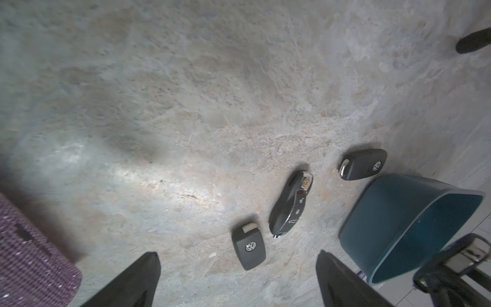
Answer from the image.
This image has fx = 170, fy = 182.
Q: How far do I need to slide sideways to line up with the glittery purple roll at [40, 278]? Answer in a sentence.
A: Measured sideways from the fingers, the position of the glittery purple roll at [40, 278] is 12 centimetres left.
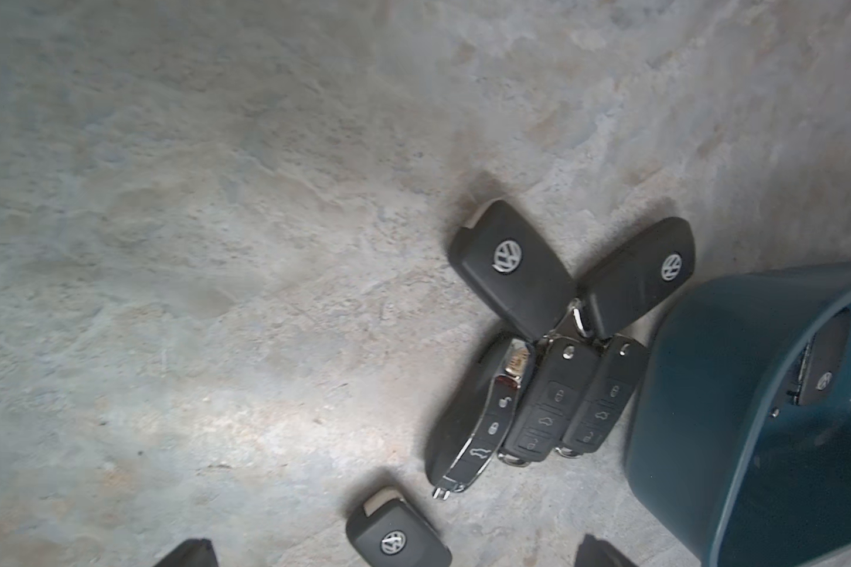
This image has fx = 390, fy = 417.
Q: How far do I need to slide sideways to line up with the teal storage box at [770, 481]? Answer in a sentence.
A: Measured sideways from the fingers, the position of the teal storage box at [770, 481] is 28 centimetres right.
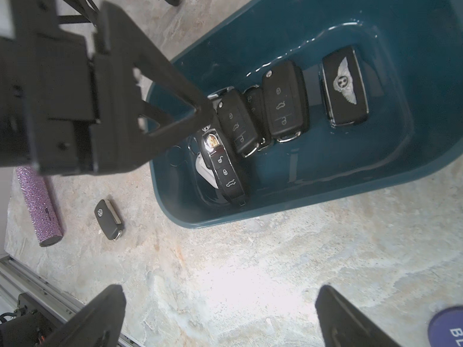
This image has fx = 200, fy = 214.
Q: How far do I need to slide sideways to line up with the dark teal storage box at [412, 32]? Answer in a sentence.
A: Measured sideways from the fingers, the position of the dark teal storage box at [412, 32] is 14 centimetres right.
